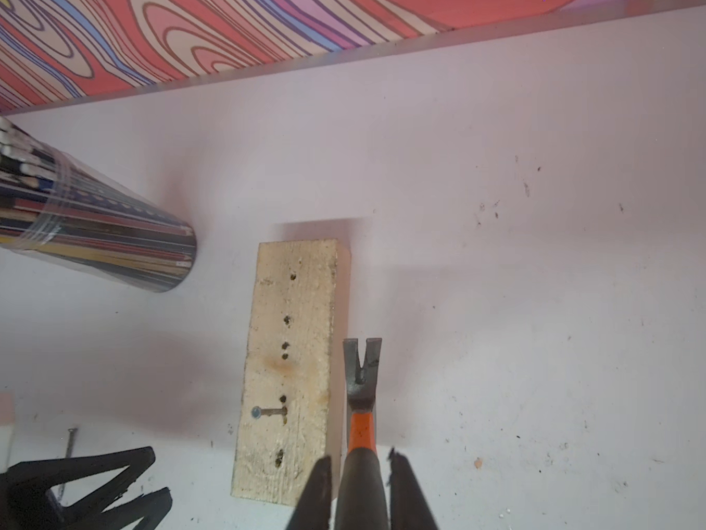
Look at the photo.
What is the distance between the camera and the loose nail at (70, 443)?
(1) 82cm
(2) 39cm
2
What's the distance to the point at (633, 281) from the camera position?
(1) 6cm
(2) 12cm
(3) 27cm
3
How far off is the point at (513, 310) from whoever took this picture?
(1) 42cm
(2) 29cm
2
